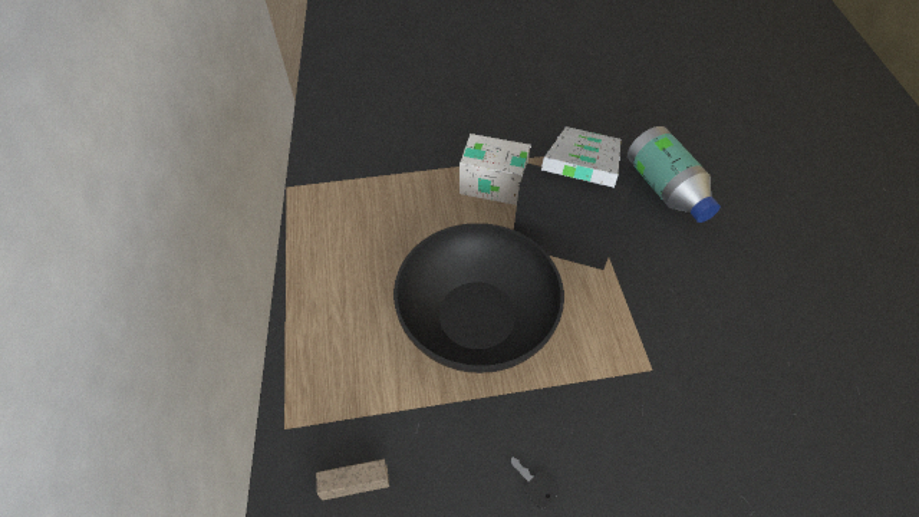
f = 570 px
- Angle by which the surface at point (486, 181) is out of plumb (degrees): 0°
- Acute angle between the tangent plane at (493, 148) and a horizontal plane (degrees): 0°
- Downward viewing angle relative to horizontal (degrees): 55°
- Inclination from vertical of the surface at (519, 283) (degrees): 54°
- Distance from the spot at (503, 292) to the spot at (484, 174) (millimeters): 146 mm
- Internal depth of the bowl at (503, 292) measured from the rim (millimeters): 50 mm
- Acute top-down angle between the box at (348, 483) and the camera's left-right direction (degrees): 11°
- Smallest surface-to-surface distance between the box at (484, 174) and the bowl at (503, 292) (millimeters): 79 mm
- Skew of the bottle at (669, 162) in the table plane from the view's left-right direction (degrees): 66°
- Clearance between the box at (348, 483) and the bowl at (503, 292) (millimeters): 98 mm
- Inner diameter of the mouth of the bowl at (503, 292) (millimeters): 164 mm
